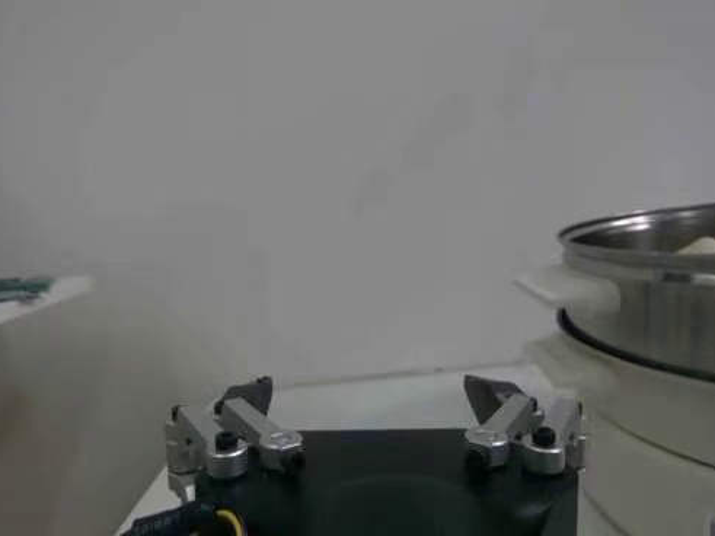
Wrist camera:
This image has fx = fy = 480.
(1) Looking at this photo, what's the depth of pixel (x=275, y=386)? (in centimeters)
Solution: approx. 71.8 centimeters
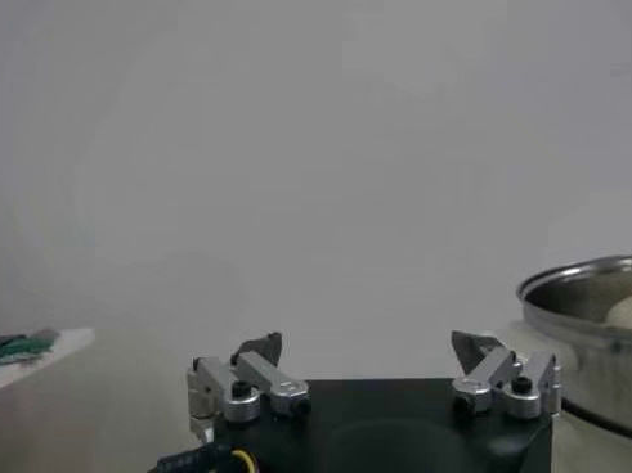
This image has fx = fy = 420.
(2) Looking at this photo, what's the depth of pixel (x=590, y=305)? (in centimeters)
Solution: approx. 43.9 centimeters
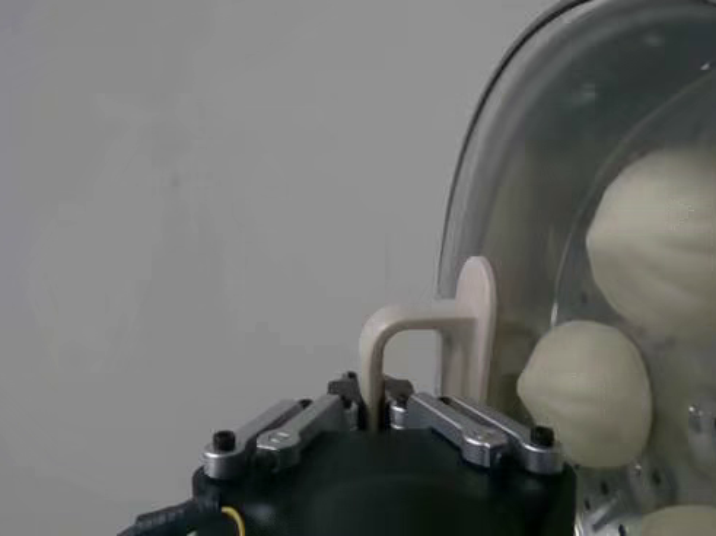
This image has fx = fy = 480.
(3) Looking at this photo, what's the depth of pixel (x=133, y=510)? (in centimeters)
Solution: approx. 47.6 centimeters
